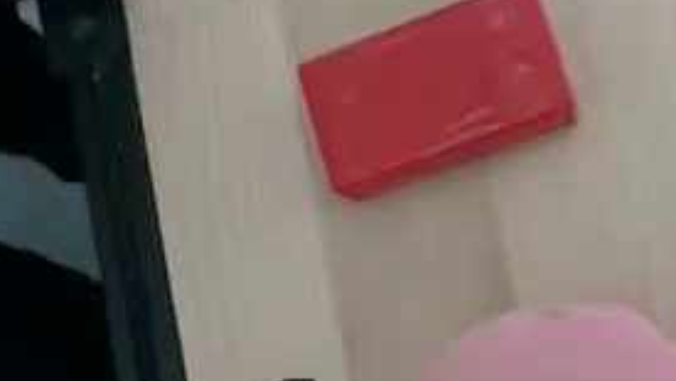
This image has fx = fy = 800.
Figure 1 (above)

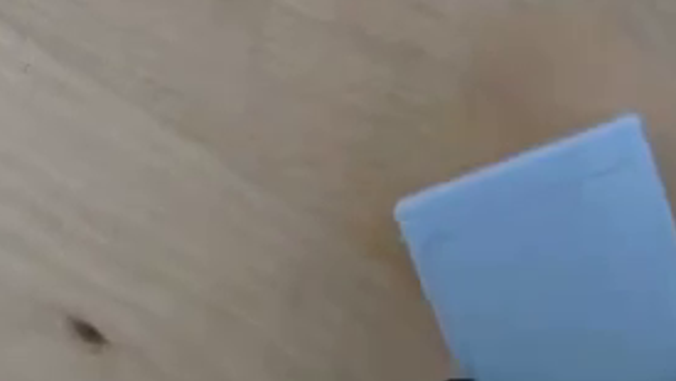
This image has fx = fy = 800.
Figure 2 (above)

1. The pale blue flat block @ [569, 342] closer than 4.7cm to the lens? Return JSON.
{"estimate": false}
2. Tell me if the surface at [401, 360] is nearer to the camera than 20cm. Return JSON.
{"estimate": true}
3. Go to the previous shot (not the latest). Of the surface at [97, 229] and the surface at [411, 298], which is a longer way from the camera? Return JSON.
{"estimate": "surface at [97, 229]"}
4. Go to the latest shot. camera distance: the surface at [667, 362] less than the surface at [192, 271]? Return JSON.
{"estimate": true}
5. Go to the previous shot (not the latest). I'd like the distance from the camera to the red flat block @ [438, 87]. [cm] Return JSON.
{"estimate_cm": 19.2}
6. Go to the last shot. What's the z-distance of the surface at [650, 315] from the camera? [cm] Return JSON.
{"estimate_cm": 9.3}
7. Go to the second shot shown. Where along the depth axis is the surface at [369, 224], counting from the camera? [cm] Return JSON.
{"estimate_cm": 11.5}
